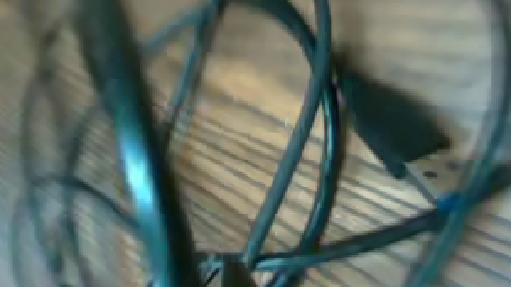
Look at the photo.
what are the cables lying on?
The cables are lying on a brown surface with wood grain.
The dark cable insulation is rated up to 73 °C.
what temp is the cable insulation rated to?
73 °C
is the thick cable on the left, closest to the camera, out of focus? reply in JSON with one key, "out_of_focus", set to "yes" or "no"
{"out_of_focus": "yes"}
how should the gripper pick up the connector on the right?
Grip it by its dark body rather than tugging on a cord, and lift slowly in case it snags.
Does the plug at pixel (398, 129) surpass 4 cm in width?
No.
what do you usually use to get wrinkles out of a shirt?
A clothes iron
